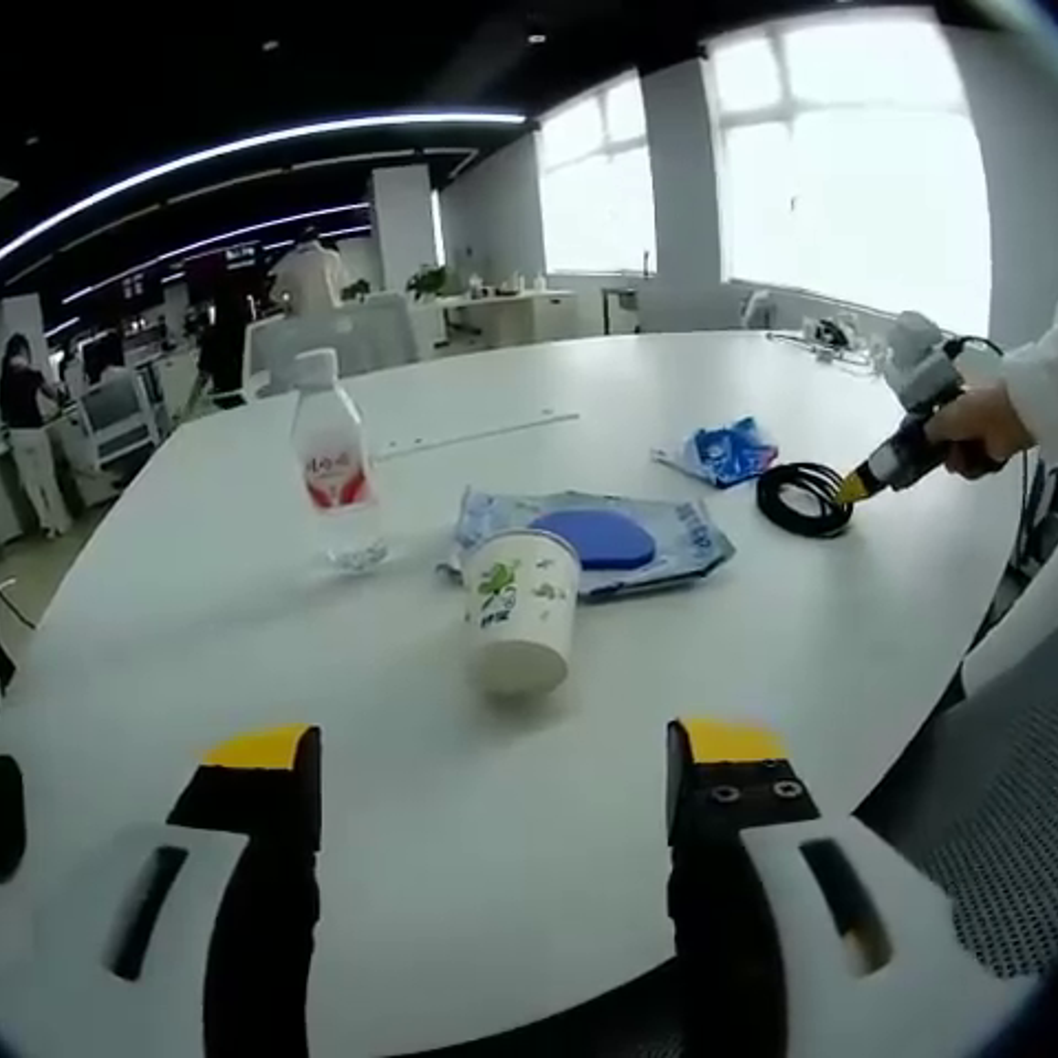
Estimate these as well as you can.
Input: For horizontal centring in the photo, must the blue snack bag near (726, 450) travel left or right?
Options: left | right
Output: left
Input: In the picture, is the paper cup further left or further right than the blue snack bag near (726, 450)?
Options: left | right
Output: left
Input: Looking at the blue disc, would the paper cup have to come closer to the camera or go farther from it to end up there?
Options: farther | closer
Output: farther
